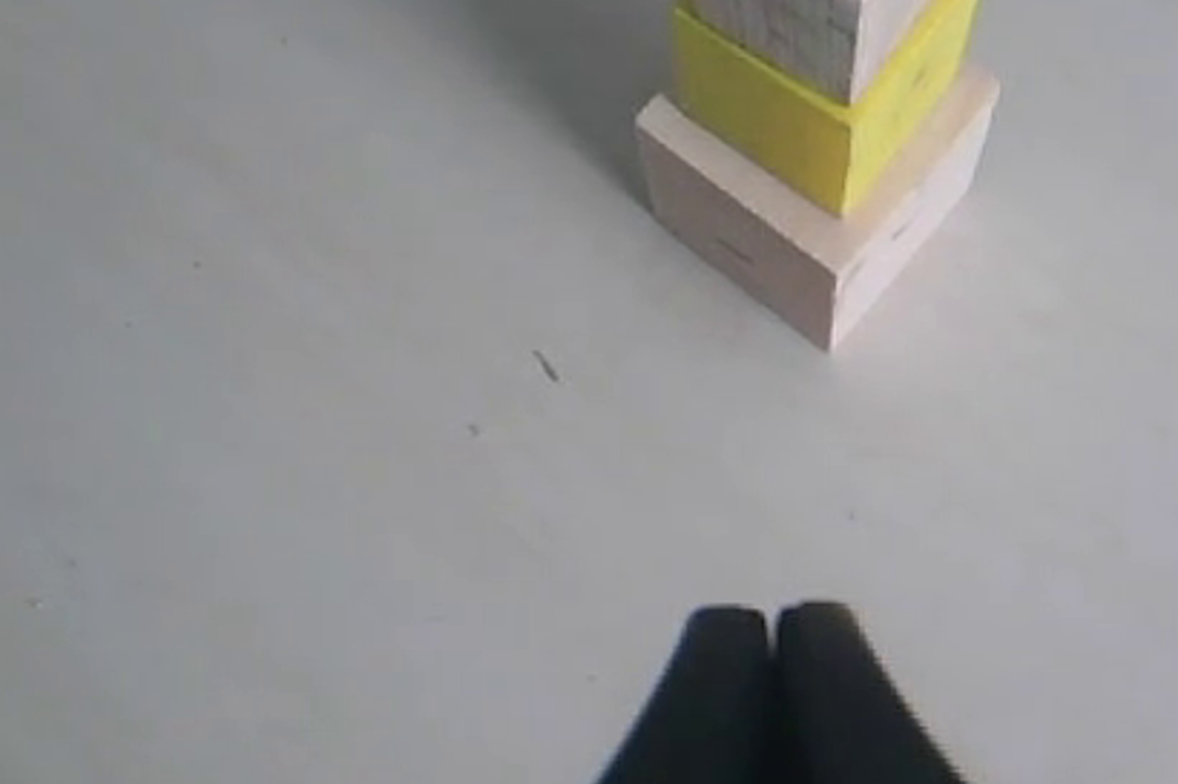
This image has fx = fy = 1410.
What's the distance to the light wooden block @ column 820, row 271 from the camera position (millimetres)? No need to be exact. 423 millimetres
